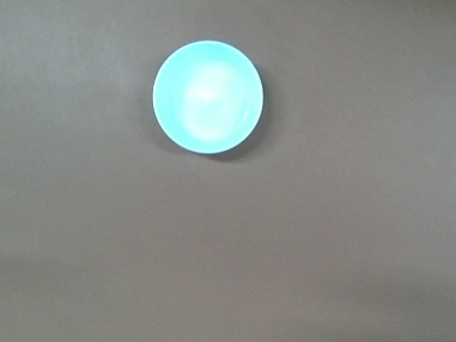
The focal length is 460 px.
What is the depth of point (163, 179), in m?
0.55
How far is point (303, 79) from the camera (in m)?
0.54
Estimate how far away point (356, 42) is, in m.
0.53
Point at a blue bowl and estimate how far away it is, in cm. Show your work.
Location: (207, 90)
Edges: (208, 41), (208, 153)
Span in pixels = 153 - 41 = 112 px
True span: about 12.1 cm
Depth = focal length * true span / span in pixels = 460 * 12.1 / 112 = 49.7 cm
